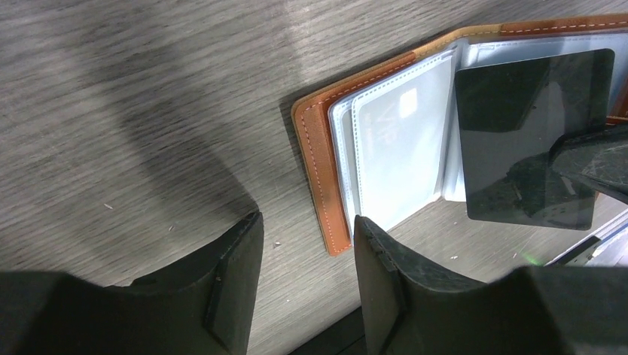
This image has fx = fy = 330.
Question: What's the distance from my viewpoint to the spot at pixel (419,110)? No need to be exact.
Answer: 6 in, roughly.

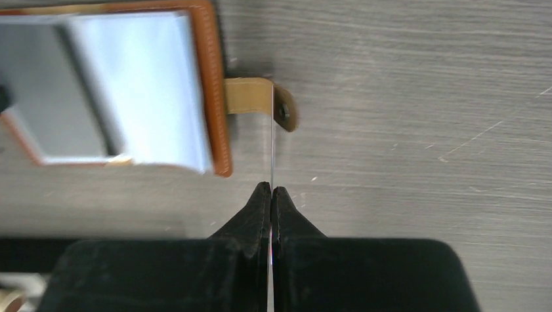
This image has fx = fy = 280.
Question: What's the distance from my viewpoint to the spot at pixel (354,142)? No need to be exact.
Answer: 8 in, roughly.

